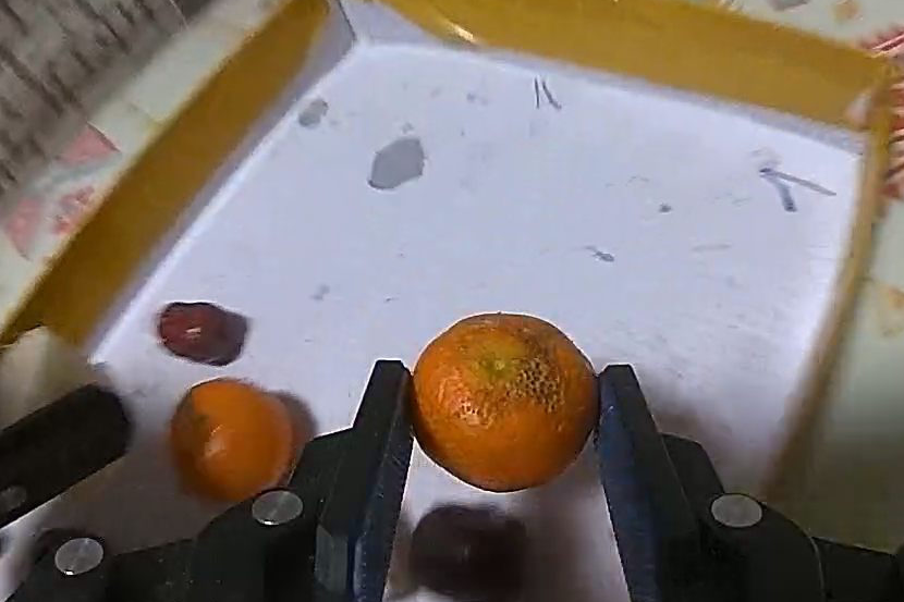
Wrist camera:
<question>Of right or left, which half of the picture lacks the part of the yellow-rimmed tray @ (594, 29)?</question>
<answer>left</answer>
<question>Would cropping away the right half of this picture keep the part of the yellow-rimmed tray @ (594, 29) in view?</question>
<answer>no</answer>
